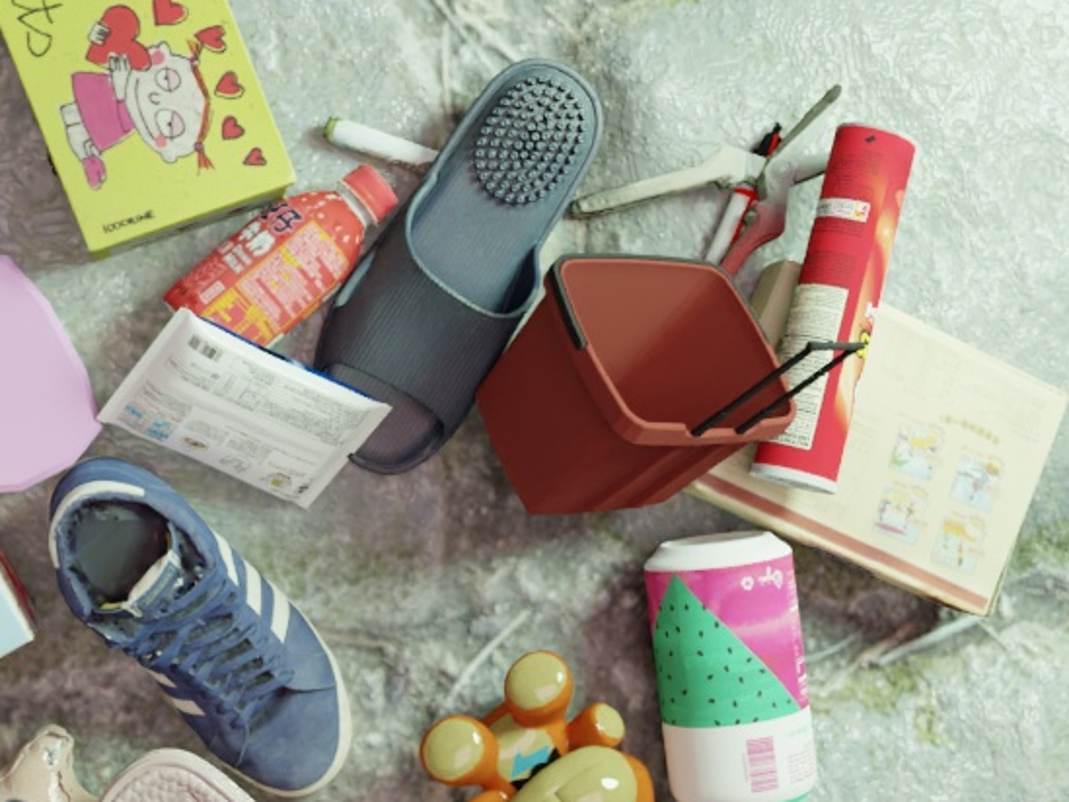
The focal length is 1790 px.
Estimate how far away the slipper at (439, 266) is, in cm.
102.1
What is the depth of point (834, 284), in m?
1.024
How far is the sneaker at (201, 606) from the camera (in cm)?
96.5
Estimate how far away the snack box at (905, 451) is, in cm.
110.9
